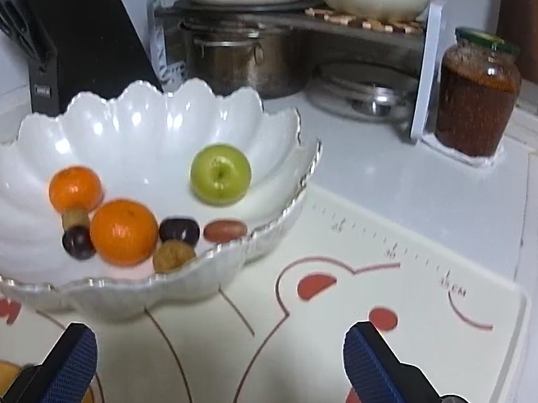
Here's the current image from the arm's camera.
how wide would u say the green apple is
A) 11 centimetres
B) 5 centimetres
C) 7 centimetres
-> B) 5 centimetres
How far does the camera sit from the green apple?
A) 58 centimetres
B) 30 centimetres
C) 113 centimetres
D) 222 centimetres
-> B) 30 centimetres
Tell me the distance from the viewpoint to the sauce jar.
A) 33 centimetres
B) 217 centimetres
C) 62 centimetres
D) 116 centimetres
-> A) 33 centimetres
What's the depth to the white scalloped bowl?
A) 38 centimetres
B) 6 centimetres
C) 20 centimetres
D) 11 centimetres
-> A) 38 centimetres
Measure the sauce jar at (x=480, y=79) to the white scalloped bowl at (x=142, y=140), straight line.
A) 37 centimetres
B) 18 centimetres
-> A) 37 centimetres
